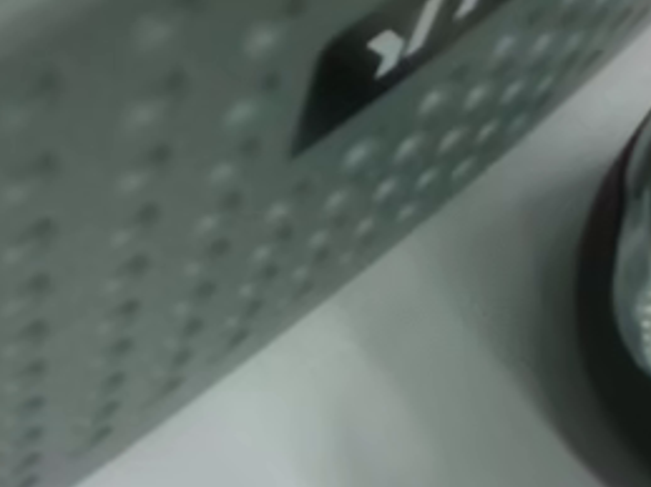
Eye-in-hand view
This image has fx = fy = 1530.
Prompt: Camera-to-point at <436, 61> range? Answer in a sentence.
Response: The z-distance from the camera to the point at <436, 61> is 14.6 centimeters.

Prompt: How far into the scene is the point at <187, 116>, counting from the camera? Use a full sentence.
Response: The camera's distance to the point at <187, 116> comes out to 10.7 centimeters.

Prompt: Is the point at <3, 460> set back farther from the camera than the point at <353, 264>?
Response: No.

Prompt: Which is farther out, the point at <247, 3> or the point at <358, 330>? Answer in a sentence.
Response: Comparing the point at <247, 3> with the point at <358, 330>, the object at greater depth is the point at <358, 330>.

